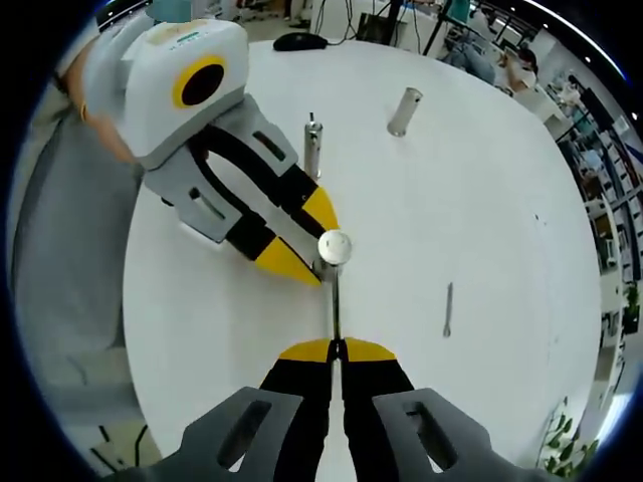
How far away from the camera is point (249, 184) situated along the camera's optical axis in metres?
0.186

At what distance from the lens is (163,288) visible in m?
0.148

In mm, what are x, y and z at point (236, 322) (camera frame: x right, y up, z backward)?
(-76, -62, -151)

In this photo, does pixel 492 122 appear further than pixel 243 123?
Yes

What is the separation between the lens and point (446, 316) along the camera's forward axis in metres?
0.170

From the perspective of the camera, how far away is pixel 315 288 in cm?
16.7

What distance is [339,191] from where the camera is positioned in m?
0.194

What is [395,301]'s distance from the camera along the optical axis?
17.0 cm

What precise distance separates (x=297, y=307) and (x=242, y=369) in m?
0.071

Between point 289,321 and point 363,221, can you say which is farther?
point 363,221

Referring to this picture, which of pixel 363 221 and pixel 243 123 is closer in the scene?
pixel 243 123

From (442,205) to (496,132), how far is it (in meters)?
0.288

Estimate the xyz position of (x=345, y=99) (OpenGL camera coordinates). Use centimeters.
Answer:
(1.8, 19.5, -23.8)

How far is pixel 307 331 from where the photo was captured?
0.511 ft

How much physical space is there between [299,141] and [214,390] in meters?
0.256

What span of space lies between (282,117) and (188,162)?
166mm

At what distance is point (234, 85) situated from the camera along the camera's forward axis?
80 millimetres
